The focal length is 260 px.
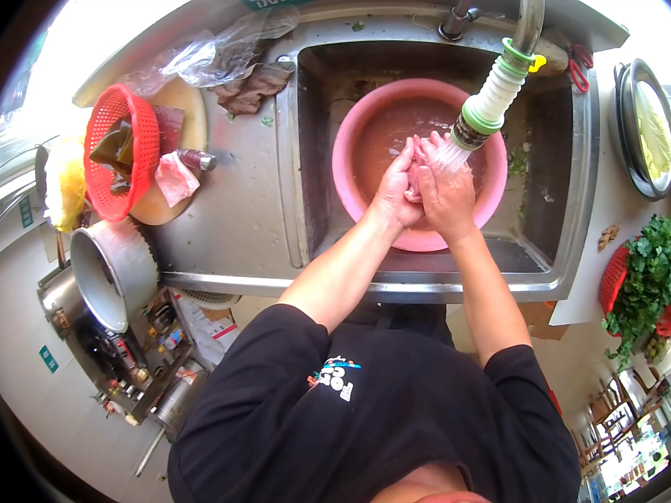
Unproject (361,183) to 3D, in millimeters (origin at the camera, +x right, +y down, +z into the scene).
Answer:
(55, -148, 553)

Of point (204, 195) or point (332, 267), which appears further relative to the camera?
point (204, 195)

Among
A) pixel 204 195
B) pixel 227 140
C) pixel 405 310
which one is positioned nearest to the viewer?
pixel 227 140

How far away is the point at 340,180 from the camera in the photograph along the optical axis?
498 mm

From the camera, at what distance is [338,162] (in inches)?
19.07

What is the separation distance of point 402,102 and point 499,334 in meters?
0.460

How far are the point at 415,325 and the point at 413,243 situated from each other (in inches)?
7.19

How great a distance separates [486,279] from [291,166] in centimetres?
35.2

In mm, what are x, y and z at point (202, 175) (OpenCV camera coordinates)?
(-263, -147, 445)

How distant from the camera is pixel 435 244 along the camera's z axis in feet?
1.708

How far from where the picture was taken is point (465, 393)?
0.727ft

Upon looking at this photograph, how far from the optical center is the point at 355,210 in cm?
52.3

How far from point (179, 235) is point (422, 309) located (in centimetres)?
60.7

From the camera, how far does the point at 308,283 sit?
0.349 meters

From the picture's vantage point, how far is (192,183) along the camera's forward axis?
0.414 metres

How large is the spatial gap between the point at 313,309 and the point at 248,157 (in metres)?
0.284

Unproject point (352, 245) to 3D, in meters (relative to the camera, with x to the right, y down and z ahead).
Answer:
(0.024, -0.009, 0.367)

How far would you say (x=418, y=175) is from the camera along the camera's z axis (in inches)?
13.50

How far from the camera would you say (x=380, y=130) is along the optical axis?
1.606 ft

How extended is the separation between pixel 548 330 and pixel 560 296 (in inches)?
43.09

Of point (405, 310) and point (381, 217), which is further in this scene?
point (405, 310)

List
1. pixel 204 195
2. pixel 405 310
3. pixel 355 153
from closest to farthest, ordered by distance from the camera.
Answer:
1. pixel 204 195
2. pixel 355 153
3. pixel 405 310

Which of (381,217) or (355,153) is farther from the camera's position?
(355,153)
